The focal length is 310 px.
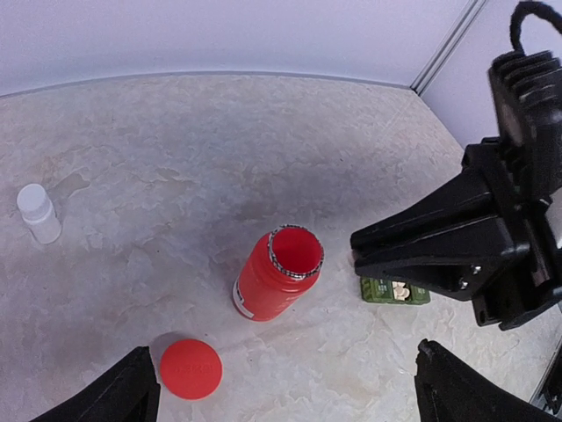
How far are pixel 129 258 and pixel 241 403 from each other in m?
0.168

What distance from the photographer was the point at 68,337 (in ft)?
0.683

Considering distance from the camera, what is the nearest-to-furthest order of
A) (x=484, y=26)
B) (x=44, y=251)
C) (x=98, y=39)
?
(x=44, y=251) → (x=98, y=39) → (x=484, y=26)

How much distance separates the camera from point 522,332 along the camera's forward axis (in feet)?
1.281

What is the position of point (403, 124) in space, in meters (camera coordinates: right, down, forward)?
(0.254, -0.182, 0.600)

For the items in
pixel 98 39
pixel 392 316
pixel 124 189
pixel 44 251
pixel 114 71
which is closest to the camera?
pixel 44 251

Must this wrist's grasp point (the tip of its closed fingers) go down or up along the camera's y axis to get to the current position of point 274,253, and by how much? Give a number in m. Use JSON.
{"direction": "up", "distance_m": 0.022}

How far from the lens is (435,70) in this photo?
2.401 ft

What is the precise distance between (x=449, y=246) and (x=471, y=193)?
0.031 meters

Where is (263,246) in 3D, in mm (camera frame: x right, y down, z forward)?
(-13, 24, 214)

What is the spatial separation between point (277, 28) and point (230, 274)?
16.93 inches

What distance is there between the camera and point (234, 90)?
1.532 feet

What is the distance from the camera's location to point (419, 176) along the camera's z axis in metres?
0.509

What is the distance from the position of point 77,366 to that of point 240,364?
0.474 feet

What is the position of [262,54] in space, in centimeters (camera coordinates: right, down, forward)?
(-3.7, -28.8, 52.3)

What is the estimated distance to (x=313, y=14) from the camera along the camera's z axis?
48.3cm

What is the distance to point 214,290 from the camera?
28.3 cm

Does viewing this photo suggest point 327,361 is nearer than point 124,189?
Yes

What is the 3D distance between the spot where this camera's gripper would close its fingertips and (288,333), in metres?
0.200

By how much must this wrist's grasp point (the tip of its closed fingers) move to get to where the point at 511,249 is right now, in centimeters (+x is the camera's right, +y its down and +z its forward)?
(10.4, -3.3, 2.1)

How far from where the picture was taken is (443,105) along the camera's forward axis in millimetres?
751

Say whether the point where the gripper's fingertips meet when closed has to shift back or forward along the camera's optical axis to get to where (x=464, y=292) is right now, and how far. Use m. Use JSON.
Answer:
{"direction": "forward", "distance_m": 0.061}

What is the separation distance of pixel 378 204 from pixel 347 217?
0.065 metres

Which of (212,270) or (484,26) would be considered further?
(484,26)

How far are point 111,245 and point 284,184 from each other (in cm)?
21.7

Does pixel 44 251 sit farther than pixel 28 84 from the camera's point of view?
No

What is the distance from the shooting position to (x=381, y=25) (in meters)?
0.560
